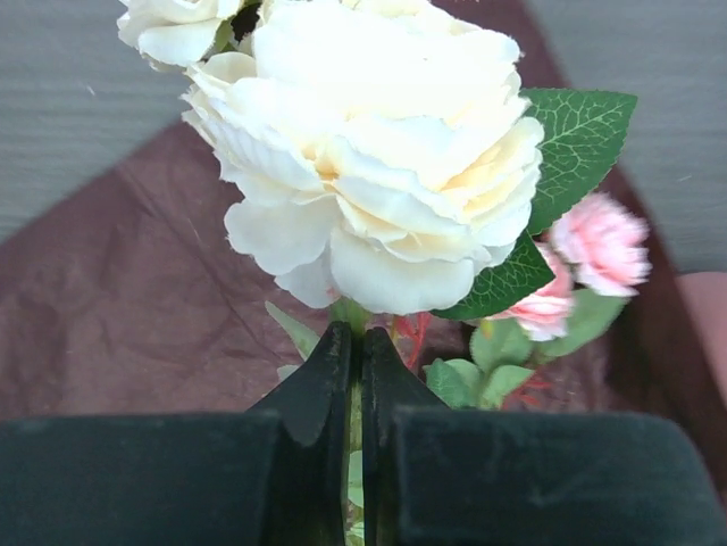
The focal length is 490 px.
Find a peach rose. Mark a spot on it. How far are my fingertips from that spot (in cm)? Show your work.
Where the fingertips would meet: pixel (353, 335), depth ~ 14.9 cm
Peach rose: pixel (598, 233), depth ~ 28.6 cm
Ahead = object depth - fingertip depth = 28.6 - 14.9 = 13.7 cm
Right of the fingertips ~ 14.1 cm
Down from the fingertips ~ -4.3 cm
Distance = sqrt(ahead**2 + right**2 + down**2) = sqrt(13.7**2 + 14.1**2 + (-4.3)**2) = 20.1 cm
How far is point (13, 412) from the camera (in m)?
0.282
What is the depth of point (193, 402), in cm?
31.7
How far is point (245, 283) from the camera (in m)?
0.312
